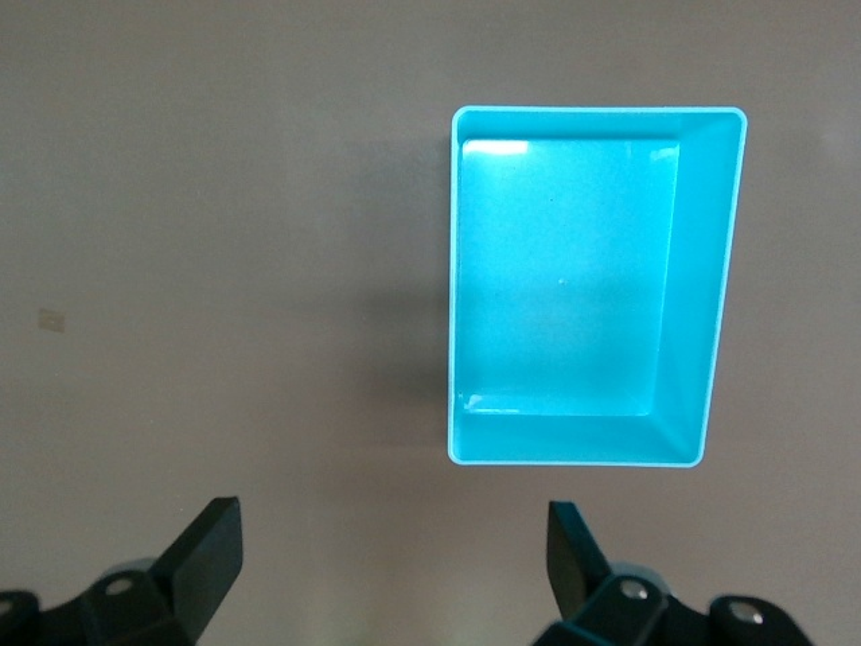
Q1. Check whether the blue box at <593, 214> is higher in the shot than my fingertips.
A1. Yes

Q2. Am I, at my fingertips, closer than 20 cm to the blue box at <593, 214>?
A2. No

